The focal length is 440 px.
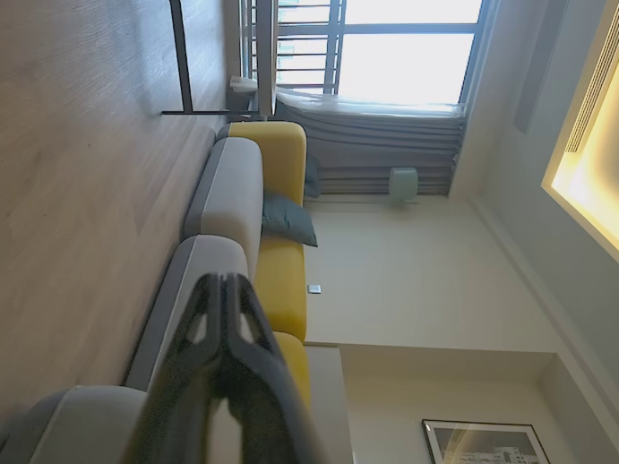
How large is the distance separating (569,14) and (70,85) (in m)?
3.108

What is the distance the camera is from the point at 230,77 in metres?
3.363

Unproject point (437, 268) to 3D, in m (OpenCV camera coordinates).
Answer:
(0.854, 0.247, 3.188)

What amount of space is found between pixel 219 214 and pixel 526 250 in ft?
7.615

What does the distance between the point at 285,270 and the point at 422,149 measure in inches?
71.63

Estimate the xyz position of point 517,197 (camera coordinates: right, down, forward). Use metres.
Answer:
(1.475, -0.252, 3.438)

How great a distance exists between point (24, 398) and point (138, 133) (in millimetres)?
913

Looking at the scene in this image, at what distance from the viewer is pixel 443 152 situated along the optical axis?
373.8 centimetres

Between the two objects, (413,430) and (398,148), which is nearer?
(413,430)

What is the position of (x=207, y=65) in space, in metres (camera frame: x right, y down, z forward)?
(-0.599, -0.975, 2.482)

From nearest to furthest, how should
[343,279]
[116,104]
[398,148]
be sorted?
[116,104] < [343,279] < [398,148]

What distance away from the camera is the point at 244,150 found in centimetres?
257.8

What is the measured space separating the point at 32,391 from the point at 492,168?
3690 mm

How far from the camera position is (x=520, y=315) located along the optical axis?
2883 mm

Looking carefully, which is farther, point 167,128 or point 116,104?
point 167,128

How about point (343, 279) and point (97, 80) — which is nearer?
point (97, 80)

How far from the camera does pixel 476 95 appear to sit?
137.21 inches

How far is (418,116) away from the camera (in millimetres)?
3565

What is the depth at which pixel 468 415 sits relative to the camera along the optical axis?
8.386 feet

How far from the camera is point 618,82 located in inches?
100.70

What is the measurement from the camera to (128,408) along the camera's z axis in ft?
2.321

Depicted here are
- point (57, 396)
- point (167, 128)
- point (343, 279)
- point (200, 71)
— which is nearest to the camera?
point (57, 396)

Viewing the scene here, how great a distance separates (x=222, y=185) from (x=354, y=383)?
138.5 cm
